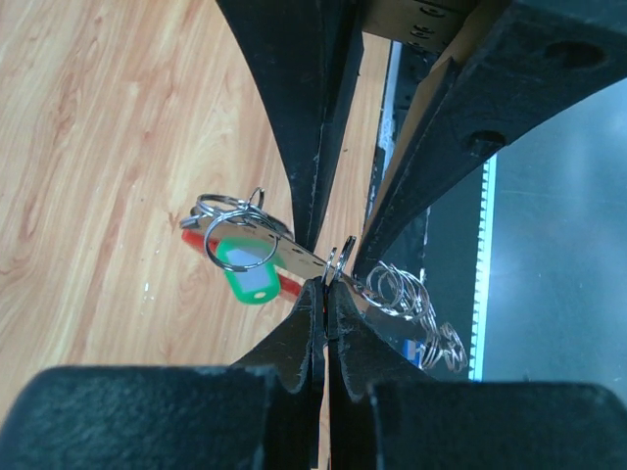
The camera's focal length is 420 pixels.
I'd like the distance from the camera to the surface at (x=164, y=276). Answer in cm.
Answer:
44.3 centimetres.
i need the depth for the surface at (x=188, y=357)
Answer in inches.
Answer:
16.5 inches.
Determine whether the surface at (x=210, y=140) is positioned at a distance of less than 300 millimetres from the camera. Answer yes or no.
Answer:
No.
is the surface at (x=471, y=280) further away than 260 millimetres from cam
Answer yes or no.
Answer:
Yes.
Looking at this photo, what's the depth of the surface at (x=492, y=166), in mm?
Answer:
452 millimetres.
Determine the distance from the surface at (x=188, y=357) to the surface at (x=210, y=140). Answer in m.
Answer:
0.237 metres.
